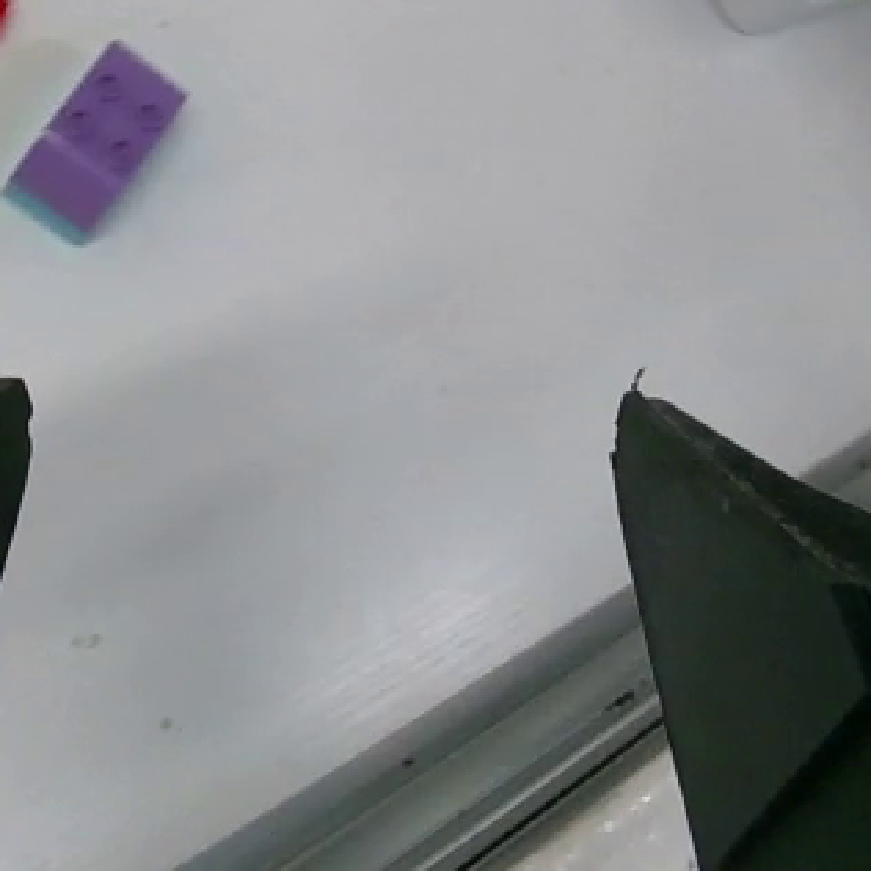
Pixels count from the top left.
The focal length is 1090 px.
What would the purple brick at (92, 150) measure tip to tip? -> Roughly 60 mm.
Can you tell whether the purple brick at (92, 150) is broader than 20 mm? -> Yes.
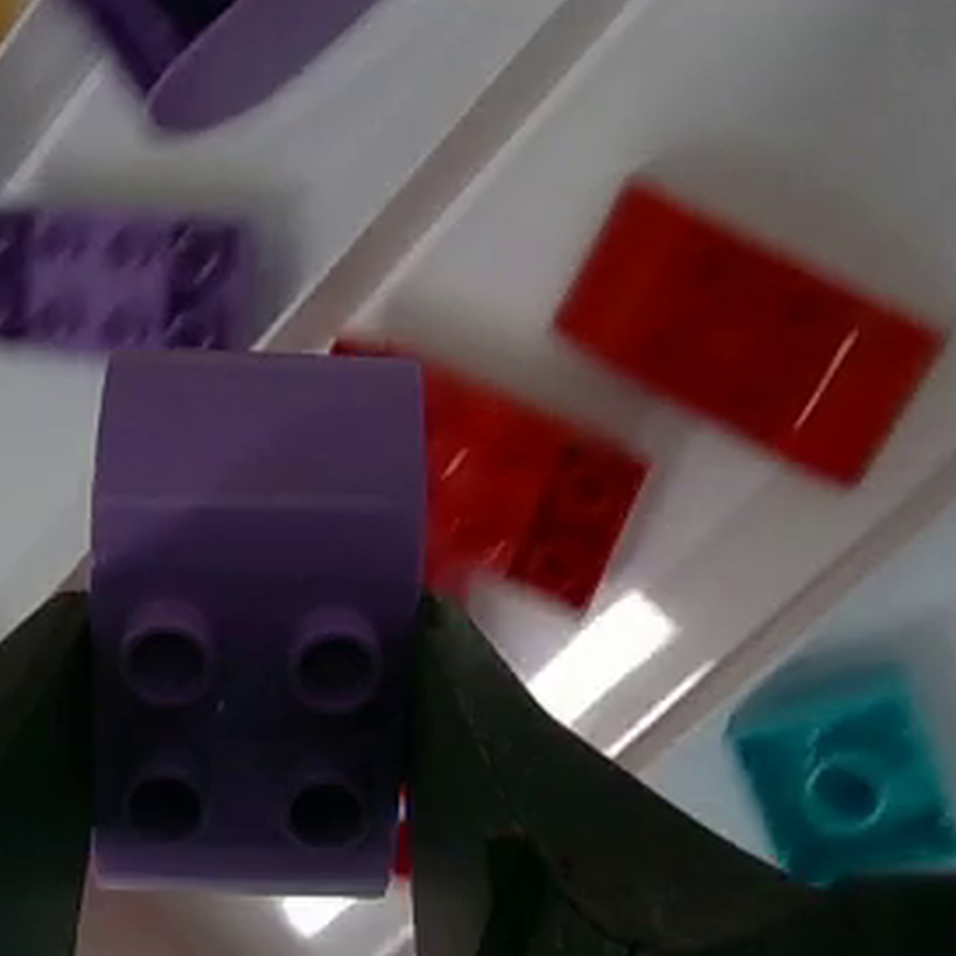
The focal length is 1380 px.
What would the small red lego at (681, 302) measure tip to tip? -> Roughly 59 mm.
Can you tell whether the small red lego at (681, 302) is broader than 40 mm? -> No.
